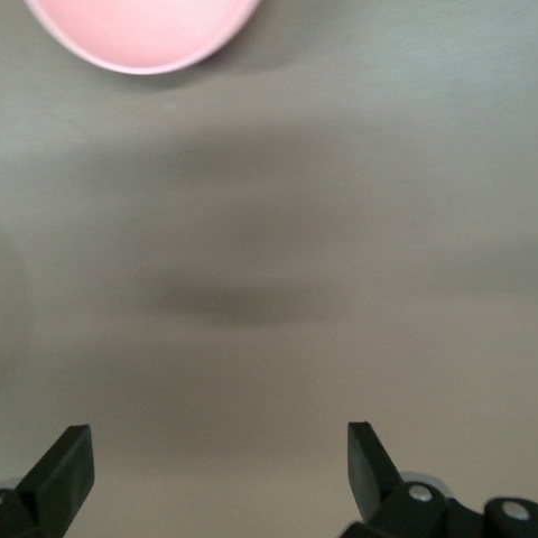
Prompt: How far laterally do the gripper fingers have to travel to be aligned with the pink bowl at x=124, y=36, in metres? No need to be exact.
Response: Left 0.06 m

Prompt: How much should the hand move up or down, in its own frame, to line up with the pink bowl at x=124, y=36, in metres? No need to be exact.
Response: Up 0.18 m

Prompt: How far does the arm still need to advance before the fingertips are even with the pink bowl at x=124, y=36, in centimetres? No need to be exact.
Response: About 10 cm

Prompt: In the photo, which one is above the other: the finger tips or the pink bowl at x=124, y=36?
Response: The pink bowl at x=124, y=36

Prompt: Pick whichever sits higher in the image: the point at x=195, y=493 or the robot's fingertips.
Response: The robot's fingertips

